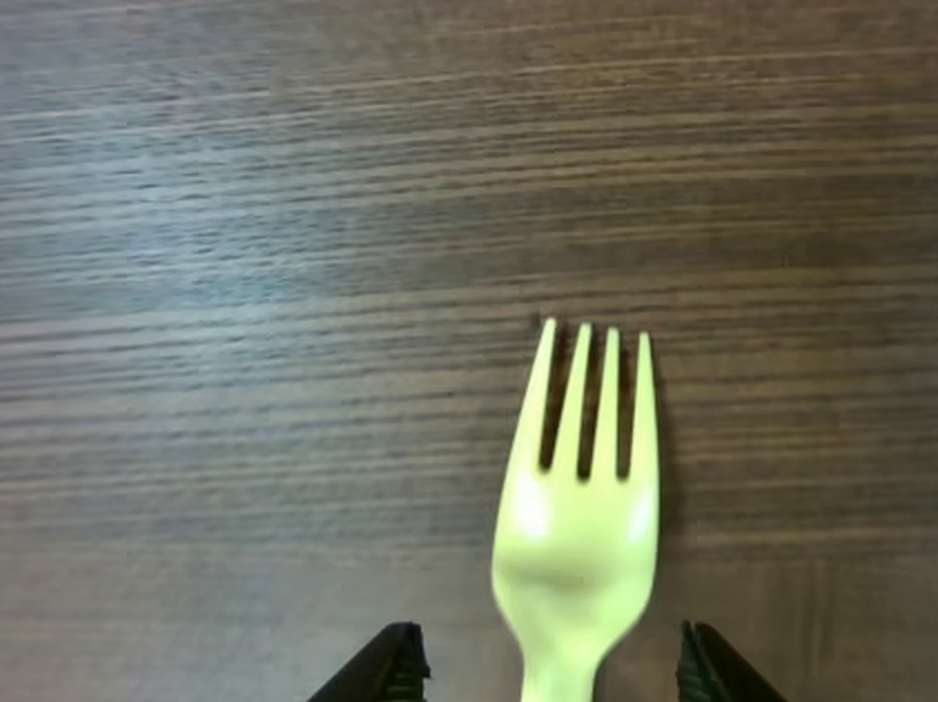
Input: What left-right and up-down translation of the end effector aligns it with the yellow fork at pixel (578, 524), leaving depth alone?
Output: right: 0.2in and up: 0.1in
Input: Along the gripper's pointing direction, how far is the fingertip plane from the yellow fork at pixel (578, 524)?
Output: around 1.0in
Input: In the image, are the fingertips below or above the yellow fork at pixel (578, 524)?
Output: below
